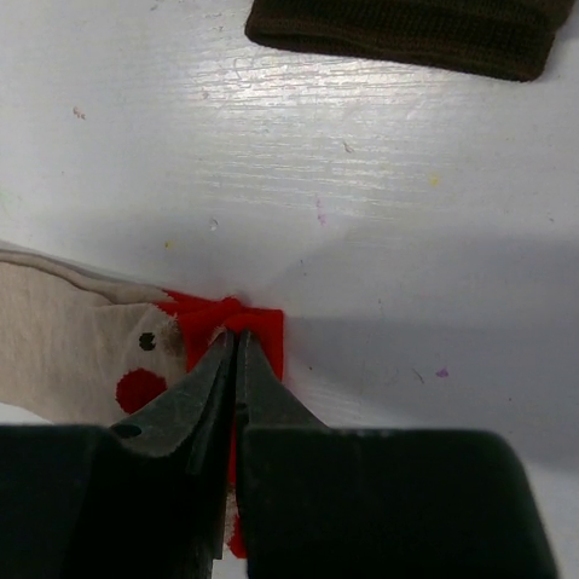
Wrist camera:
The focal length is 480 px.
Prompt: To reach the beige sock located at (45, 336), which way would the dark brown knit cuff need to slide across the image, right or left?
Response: Left.

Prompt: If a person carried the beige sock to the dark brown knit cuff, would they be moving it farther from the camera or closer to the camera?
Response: Closer.

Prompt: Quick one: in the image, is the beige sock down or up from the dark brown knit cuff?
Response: Down.

